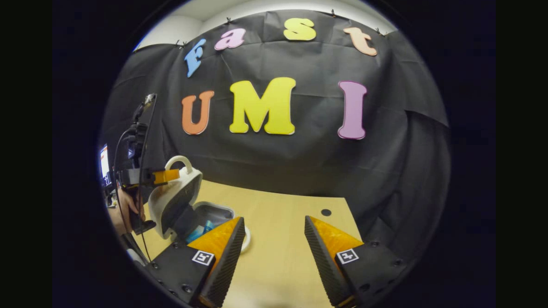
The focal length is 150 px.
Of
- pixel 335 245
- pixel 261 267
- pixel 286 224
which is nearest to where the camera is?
pixel 335 245

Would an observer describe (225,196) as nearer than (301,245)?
No

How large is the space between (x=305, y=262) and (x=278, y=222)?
0.26 meters

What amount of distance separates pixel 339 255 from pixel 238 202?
29.81 inches

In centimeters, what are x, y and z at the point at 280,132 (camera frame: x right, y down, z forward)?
(3.6, -13.2, 79.8)

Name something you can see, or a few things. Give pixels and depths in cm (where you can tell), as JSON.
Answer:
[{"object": "lid", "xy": [175, 200]}, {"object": "suitcase", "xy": [209, 214]}, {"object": "wooden table", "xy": [279, 248], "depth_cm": 44.8}]

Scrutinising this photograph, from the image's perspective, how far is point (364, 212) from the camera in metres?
0.81

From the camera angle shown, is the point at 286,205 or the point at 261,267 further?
the point at 286,205

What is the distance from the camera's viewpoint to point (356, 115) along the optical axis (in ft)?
2.29

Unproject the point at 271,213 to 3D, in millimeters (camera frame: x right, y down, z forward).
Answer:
(-9, 321, 680)

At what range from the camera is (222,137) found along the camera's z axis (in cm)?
90.4

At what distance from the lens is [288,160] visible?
82.2 centimetres

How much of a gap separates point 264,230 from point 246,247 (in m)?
0.13

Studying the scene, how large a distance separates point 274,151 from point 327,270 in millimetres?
770

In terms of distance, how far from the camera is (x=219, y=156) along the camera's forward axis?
93.3 centimetres

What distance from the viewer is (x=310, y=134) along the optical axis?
761 millimetres

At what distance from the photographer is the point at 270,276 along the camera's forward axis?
1.027 ft

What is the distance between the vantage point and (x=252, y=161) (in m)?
0.88
